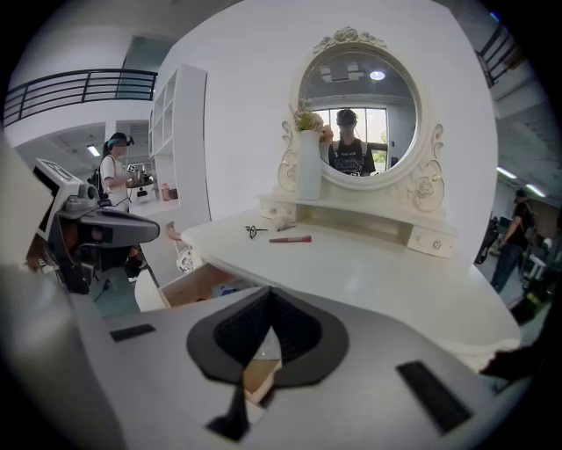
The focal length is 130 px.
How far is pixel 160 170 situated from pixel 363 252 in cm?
183.0

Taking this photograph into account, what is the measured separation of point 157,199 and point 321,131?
1.79 m

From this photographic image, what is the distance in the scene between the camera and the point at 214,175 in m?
0.91

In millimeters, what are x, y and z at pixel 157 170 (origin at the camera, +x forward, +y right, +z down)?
(1104, -1278, -595)

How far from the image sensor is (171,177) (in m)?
1.25

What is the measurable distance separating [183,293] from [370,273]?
17.84 inches

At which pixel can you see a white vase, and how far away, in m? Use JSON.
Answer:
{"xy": [309, 165], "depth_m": 0.419}

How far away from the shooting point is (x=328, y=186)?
486 millimetres

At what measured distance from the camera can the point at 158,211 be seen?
29.98 inches

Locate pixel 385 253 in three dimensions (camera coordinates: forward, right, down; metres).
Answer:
(0.287, 0.293, 0.077)

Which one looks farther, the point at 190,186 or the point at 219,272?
the point at 190,186

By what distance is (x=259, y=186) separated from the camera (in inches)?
27.87

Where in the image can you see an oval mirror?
[358, 110]

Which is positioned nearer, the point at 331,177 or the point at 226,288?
the point at 226,288

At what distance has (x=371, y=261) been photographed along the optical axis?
0.865 ft

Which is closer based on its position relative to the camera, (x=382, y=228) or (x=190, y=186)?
(x=382, y=228)

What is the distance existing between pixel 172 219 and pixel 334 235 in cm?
103.1

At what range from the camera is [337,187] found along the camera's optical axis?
469 mm

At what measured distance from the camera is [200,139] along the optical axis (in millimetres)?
850
